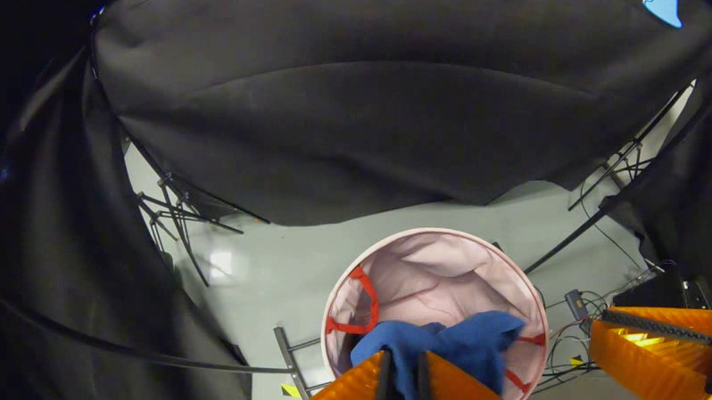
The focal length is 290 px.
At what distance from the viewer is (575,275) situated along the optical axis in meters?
0.77

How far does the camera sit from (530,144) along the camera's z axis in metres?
0.63

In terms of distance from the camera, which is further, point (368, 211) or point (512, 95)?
point (368, 211)

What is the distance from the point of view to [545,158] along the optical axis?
2.176 feet

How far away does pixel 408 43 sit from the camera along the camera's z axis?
434 mm

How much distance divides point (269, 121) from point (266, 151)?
0.11 metres

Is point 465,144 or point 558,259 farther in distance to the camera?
point 558,259

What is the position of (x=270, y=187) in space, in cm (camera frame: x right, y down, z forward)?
(-24.2, -4.5, 78.6)

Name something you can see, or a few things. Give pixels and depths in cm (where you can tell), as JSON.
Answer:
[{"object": "bunched blue knitted garment", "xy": [460, 346]}, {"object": "grey floor", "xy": [264, 265], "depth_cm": 93.5}]

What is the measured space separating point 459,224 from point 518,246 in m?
0.23

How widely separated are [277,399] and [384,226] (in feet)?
2.52

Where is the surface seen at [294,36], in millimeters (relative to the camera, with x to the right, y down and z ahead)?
(-120, -327, 416)

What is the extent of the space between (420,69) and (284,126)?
30.6 centimetres

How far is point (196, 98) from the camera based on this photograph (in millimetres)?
490

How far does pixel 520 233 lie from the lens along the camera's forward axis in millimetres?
878

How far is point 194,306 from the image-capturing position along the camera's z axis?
77.0cm

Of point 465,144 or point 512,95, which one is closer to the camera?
point 512,95

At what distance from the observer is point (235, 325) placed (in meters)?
0.83
